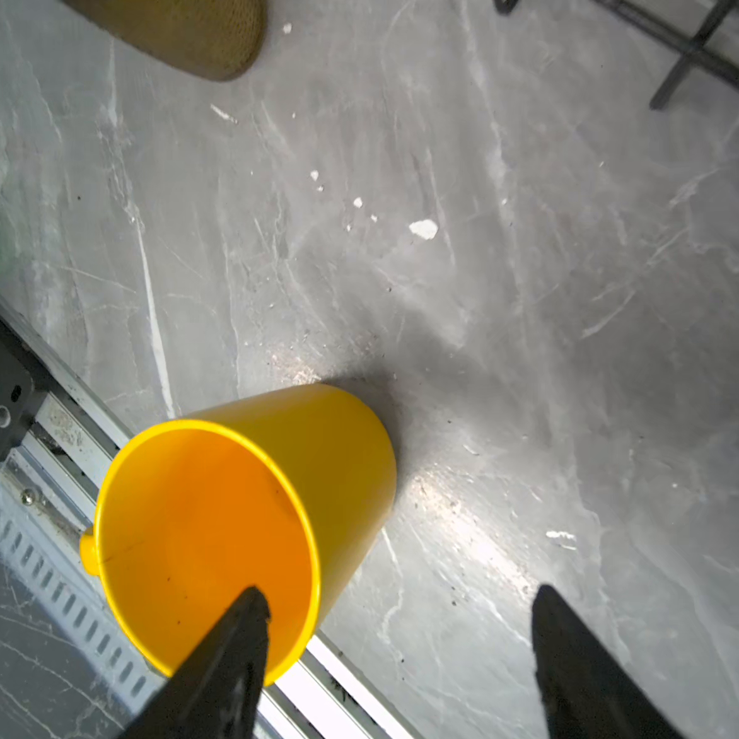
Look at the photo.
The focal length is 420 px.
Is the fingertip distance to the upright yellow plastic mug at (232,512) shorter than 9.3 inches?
yes
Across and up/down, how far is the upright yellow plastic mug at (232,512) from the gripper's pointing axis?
left by 2.7 inches, down by 1.9 inches
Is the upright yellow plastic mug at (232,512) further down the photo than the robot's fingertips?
no
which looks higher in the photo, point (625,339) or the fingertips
point (625,339)
